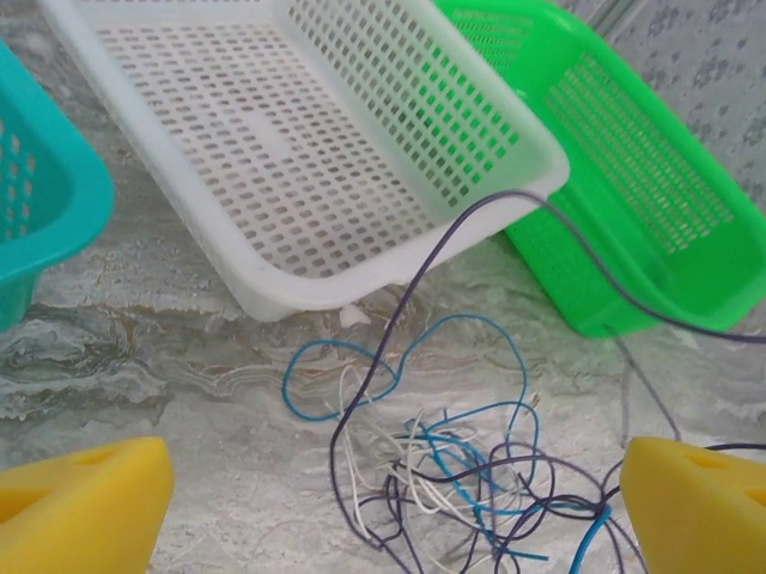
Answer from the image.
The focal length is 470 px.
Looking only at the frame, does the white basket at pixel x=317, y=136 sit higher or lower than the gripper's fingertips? higher
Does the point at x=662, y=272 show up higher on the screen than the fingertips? yes
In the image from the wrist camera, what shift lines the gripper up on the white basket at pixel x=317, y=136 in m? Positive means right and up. -0.063, +0.018
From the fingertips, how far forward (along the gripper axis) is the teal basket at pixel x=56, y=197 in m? 0.106
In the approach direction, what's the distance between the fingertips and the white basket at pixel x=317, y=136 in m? 0.330
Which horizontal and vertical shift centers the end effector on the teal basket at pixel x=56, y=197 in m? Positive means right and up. -0.131, +0.026
